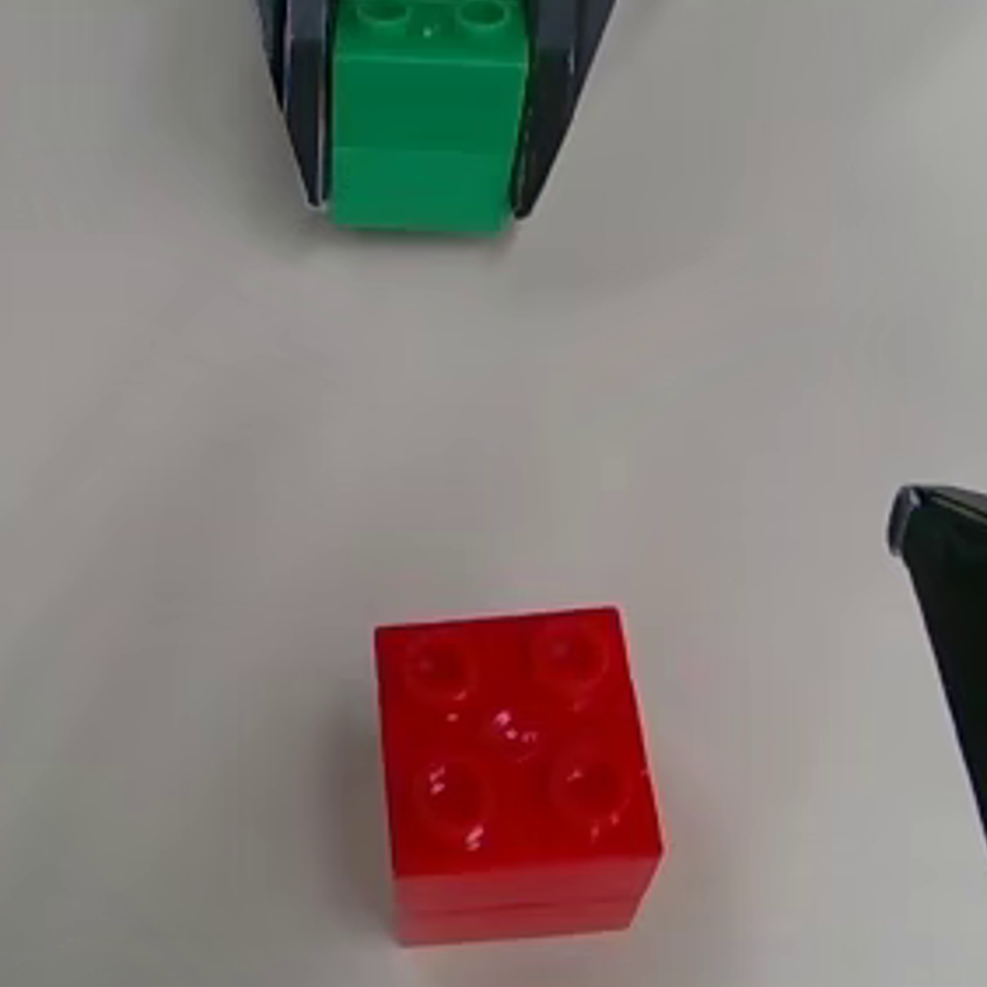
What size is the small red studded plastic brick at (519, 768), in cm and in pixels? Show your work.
Real size ≈ 3.9 cm
Endpoints: (506, 621), (534, 931)
Size in pixels = √((534 - 506)² + (931 - 621)²) = 311 px
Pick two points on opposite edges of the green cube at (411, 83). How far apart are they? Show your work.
Real size ≈ 3.0 cm
Endpoints: (335, 79), (524, 90)
Size in pixels = √((524 - 335)² + (90 - 79)²) = 189 px
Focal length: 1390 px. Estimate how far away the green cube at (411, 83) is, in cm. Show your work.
Distance = focal length · real size / size in pixels = 1390 · 3.0 / 189 = 22.1 cm
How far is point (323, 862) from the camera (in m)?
0.191
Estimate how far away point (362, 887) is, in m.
0.189
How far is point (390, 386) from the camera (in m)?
0.236
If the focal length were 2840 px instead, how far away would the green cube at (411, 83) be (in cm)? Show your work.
Distance = focal length · real size / size in pixels = 2840 · 3.0 / 189 = 45.1 cm
